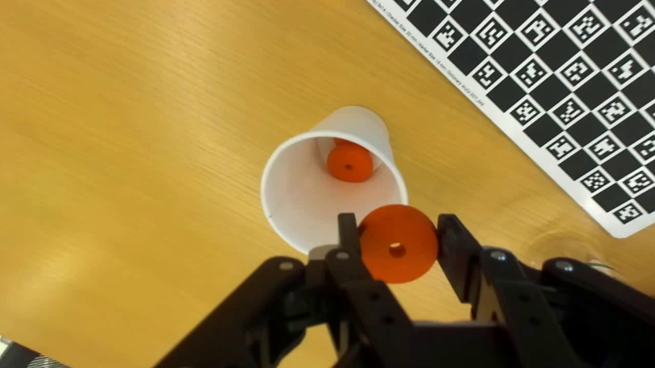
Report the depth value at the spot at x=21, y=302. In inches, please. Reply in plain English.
Seen from the camera, the spot at x=21, y=302 lies at a depth of 20.2 inches.
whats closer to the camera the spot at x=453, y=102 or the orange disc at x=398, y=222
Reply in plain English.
Comparing the spot at x=453, y=102 with the orange disc at x=398, y=222, the nearer to the camera is the orange disc at x=398, y=222.
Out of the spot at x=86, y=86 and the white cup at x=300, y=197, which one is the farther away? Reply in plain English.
Looking at the spot at x=86, y=86 and the white cup at x=300, y=197, the one further back is the spot at x=86, y=86.
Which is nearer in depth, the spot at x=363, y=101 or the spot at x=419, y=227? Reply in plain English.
Between the spot at x=363, y=101 and the spot at x=419, y=227, the one closer to the camera is the spot at x=419, y=227.
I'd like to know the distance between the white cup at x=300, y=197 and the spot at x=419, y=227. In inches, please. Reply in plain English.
In the real scene, the white cup at x=300, y=197 and the spot at x=419, y=227 are separated by 4.9 inches, point to point.
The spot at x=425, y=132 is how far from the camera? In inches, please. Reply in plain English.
Measured from the camera, the spot at x=425, y=132 is 12.0 inches away.
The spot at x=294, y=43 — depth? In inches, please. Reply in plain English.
From the lens, the spot at x=294, y=43 is about 11.5 inches away.
